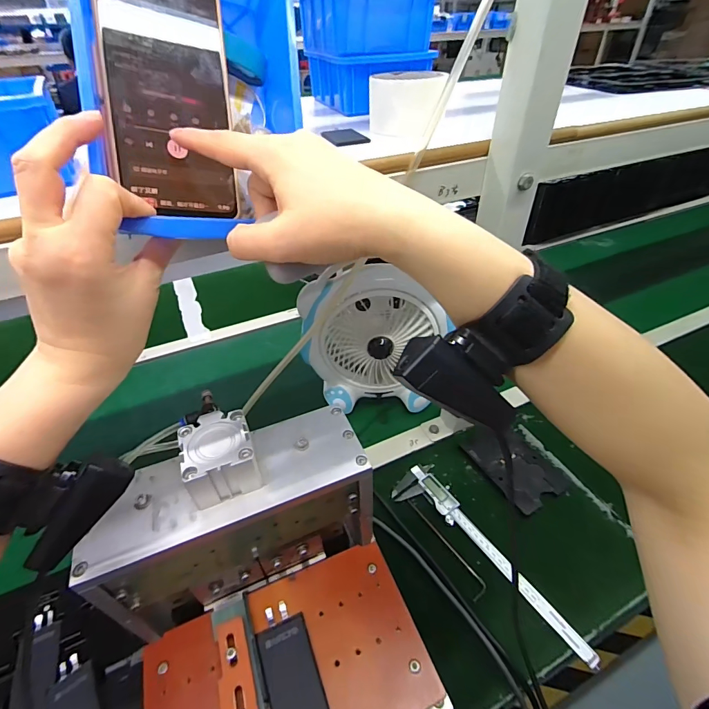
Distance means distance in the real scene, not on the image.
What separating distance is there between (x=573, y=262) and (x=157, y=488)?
1459mm

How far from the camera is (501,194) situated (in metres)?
0.407

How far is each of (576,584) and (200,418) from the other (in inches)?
19.07

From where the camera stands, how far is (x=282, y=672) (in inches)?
12.81

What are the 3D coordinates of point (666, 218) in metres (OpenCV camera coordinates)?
(1.375, -0.598, 1.702)

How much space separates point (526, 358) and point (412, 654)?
11.60 inches

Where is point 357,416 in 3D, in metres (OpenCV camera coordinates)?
(0.006, 0.111, 0.691)

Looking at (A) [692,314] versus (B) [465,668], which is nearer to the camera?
(B) [465,668]

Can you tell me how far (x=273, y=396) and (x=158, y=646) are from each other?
451 mm

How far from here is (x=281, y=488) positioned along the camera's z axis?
314mm

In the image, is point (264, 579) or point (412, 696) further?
point (264, 579)

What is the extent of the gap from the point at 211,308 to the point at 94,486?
0.806 m

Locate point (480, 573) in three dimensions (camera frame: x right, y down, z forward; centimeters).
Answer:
(15.9, 27.6, 48.6)

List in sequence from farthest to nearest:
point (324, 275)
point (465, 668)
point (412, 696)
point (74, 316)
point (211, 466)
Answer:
point (324, 275), point (465, 668), point (412, 696), point (211, 466), point (74, 316)

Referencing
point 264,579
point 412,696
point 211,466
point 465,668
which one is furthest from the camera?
point 465,668

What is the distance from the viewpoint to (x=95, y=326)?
0.219m

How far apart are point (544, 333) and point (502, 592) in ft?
1.398

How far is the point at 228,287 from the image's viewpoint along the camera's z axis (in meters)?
1.083

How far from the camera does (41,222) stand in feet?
0.635

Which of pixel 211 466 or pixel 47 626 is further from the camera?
pixel 47 626

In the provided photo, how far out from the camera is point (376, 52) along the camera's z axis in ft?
1.592

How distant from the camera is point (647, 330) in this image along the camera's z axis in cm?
118.7

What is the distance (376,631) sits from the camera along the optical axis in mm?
352
